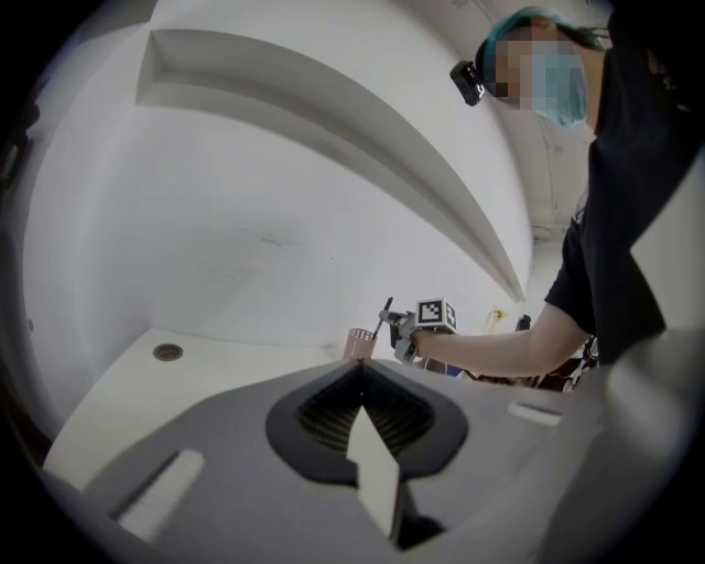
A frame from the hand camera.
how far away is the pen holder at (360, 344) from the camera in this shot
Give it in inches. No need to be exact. 17 in.
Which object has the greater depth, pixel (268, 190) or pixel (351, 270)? Pixel (351, 270).
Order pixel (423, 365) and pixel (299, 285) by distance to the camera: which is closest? Pixel (423, 365).
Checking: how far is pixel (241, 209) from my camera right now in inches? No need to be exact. 14 in.
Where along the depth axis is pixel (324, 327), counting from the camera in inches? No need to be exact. 20 in.
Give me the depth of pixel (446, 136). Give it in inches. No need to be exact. 18 in.
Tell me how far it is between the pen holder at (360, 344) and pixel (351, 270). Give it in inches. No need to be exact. 9 in.
